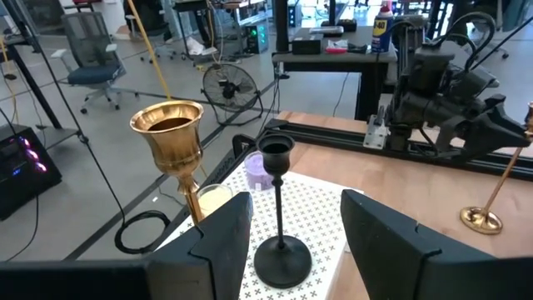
### If we only count the gripper's forward direction, how far is the black holder at 281,258 from the fingertips?
About 15.0 centimeters.

### What up/down adjustment of the end effector, in its own frame, centers it on the black holder at 281,258?
Down 16.3 centimeters.

